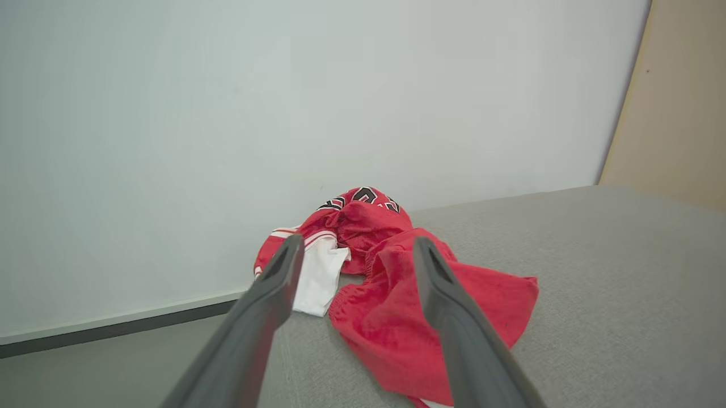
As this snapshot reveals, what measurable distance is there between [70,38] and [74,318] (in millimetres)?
647

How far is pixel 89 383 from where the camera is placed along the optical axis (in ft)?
1.938

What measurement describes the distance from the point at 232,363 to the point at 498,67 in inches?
38.93

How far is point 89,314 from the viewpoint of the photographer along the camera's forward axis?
685 millimetres

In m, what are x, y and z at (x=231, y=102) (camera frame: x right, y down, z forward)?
(-0.288, -0.278, 0.615)

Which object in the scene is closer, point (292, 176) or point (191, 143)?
point (191, 143)

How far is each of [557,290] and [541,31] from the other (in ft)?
2.848

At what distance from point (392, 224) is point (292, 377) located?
222mm

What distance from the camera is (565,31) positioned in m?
0.823

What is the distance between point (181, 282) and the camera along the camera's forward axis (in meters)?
0.739

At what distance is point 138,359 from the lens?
65.7 centimetres

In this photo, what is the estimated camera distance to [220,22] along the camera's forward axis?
55.1 cm

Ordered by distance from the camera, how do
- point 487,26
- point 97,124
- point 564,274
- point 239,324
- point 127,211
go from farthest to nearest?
point 487,26
point 127,211
point 97,124
point 564,274
point 239,324

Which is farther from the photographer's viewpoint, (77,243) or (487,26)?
(487,26)

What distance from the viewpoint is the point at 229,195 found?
0.696 m

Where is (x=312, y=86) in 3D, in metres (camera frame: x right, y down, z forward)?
(-0.116, -0.332, 0.658)

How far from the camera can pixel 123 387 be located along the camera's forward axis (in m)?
0.588

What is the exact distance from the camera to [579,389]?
229mm

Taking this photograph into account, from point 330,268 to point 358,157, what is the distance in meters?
0.482

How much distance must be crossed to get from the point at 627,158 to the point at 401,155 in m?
0.877

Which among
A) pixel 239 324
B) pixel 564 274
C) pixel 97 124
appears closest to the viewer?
pixel 239 324

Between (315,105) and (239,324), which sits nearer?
(239,324)

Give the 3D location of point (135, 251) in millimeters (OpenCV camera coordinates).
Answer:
(-553, 63, 670)
